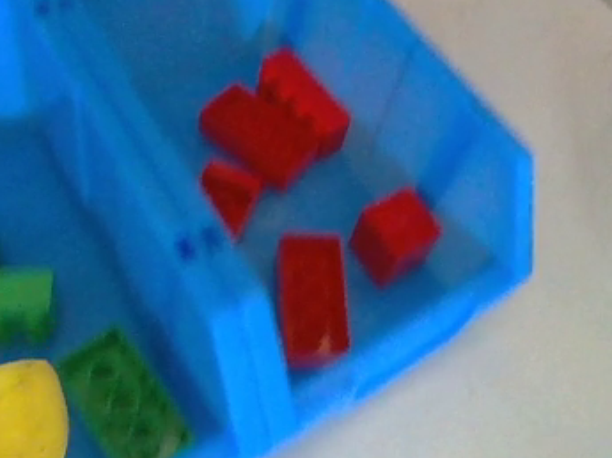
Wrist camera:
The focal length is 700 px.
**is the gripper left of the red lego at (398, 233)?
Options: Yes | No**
Yes

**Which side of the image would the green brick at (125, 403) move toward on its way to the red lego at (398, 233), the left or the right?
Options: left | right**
right

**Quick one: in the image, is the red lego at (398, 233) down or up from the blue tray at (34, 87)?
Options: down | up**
down

